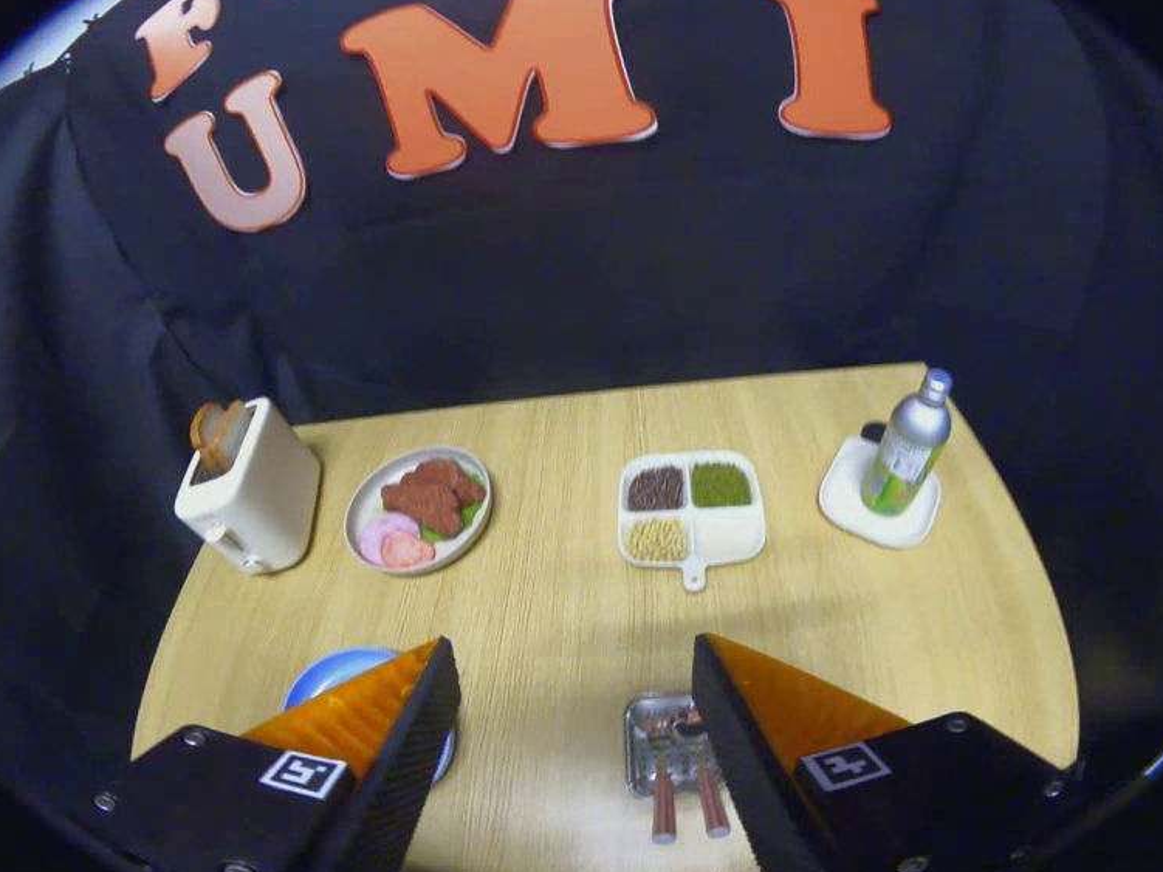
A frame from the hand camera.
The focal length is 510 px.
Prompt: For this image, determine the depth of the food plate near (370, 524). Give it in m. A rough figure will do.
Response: Maybe 0.60m.

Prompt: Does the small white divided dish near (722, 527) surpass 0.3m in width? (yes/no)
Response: No.

